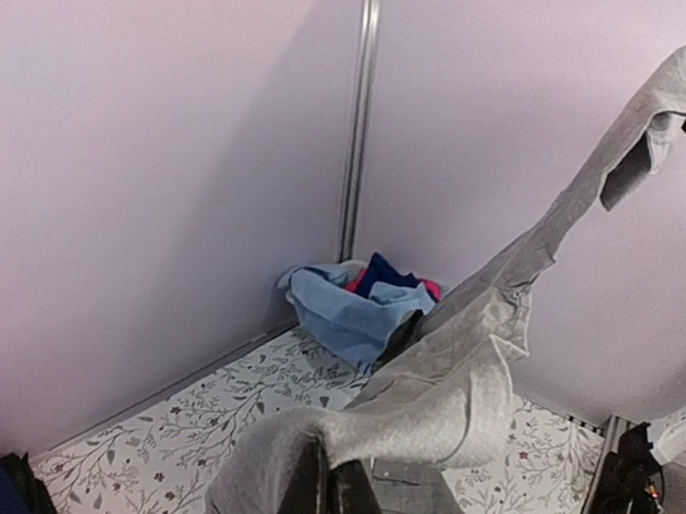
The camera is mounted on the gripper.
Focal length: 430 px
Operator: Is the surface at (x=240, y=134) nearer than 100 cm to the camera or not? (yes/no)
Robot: yes
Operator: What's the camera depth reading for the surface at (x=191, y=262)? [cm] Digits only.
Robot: 70.6
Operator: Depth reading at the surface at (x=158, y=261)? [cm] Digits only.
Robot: 65.0
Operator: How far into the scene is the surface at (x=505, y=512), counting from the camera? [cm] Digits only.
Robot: 57.3
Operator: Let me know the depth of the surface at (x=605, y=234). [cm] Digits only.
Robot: 67.8
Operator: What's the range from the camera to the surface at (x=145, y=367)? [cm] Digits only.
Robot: 69.4
